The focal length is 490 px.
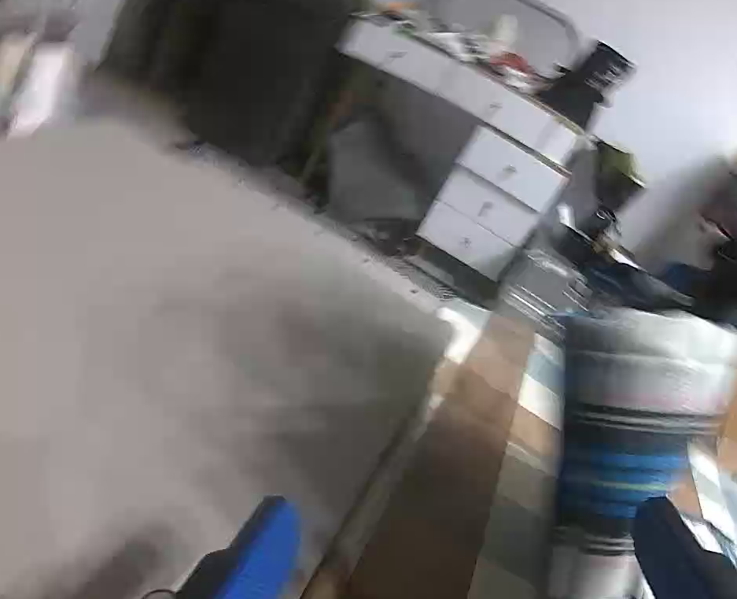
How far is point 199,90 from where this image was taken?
5.913 feet

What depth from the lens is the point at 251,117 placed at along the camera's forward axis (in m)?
1.77

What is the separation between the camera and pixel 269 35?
5.376 feet

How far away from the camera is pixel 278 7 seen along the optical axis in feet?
5.22

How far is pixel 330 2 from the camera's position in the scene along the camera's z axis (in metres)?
1.53

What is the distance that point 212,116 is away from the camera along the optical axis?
5.957ft

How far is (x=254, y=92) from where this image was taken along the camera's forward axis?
1729 mm
